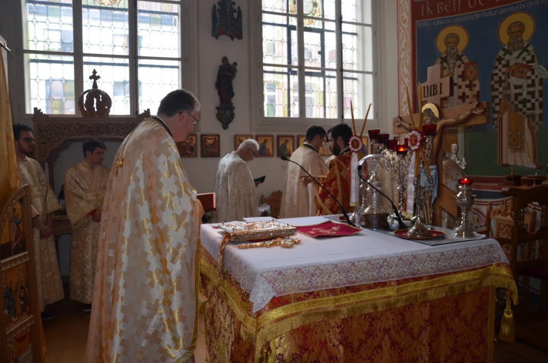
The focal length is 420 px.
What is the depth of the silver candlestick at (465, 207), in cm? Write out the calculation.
Opposite edges: (463, 177), (464, 238)
Real size ≈ 37.6 cm
Apparent size = √((464 − 463)² + (238 − 177)²) = 61 px
Distance from the camera = focal length × real size ÷ apparent size = 420 × 37.6 ÷ 61 = 258.9 cm
